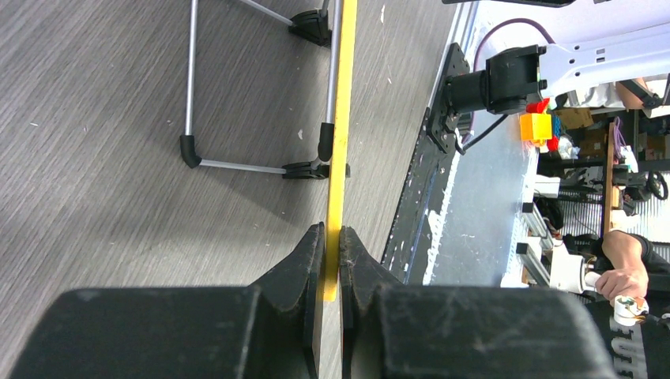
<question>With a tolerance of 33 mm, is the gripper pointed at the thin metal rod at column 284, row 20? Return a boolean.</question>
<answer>false</answer>
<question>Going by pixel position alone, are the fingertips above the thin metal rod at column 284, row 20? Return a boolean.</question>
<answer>False.</answer>
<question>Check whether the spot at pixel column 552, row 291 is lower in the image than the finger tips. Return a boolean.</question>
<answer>True.</answer>
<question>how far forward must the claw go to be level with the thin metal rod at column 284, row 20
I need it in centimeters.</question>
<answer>That'd be 26.7 cm.</answer>
